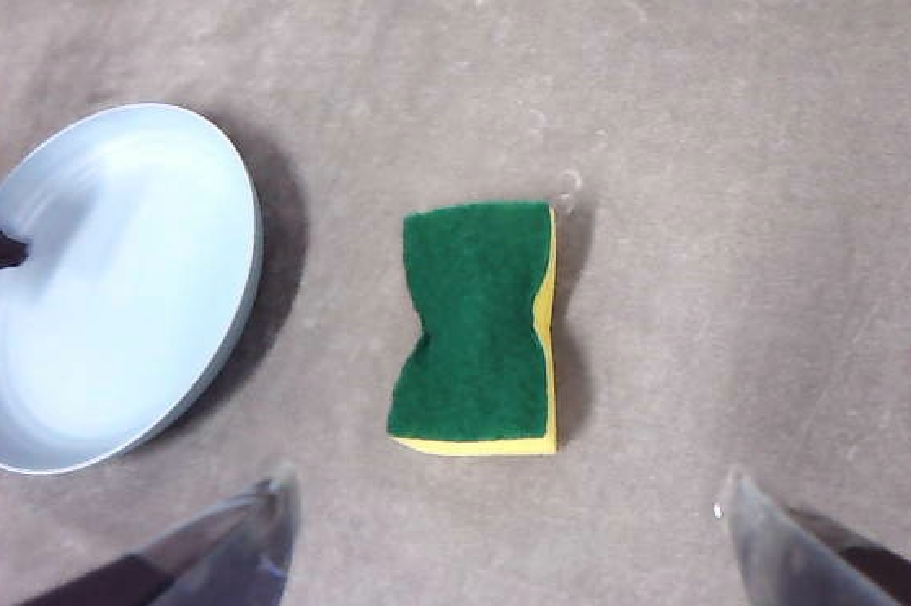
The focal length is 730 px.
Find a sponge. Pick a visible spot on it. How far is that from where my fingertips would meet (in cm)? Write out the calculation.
Where the fingertips would meet: pixel (515, 488), depth ≈ 13.4 cm
Sponge: pixel (476, 380), depth ≈ 28.7 cm
Ahead = object depth - fingertip depth = 28.7 - 13.4 = 15.3 cm
Right of the fingertips ≈ -1.6 cm
Down from the fingertips ≈ -1.3 cm
Straight-line distance = sqrt(ahead^2 + right^2 + down^2) = sqrt(15.3^2 + (-1.6)^2 + (-1.3)^2) = 15.4 cm
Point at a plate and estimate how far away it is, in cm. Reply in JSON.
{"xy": [121, 315], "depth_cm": 38.9}
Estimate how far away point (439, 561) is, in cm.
30.5
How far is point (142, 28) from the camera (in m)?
0.461
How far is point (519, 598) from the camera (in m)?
0.291
